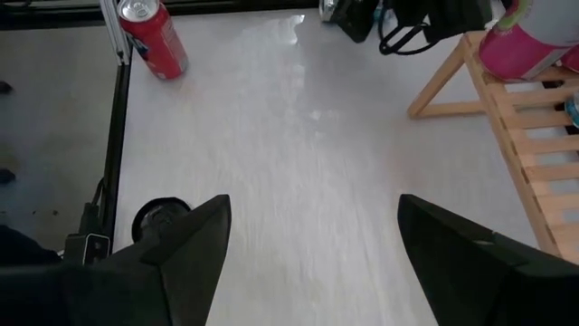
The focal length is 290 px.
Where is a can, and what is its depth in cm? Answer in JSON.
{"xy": [143, 14], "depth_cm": 38.3}
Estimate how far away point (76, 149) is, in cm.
130.6
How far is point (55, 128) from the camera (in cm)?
134.4
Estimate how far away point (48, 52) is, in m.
1.496
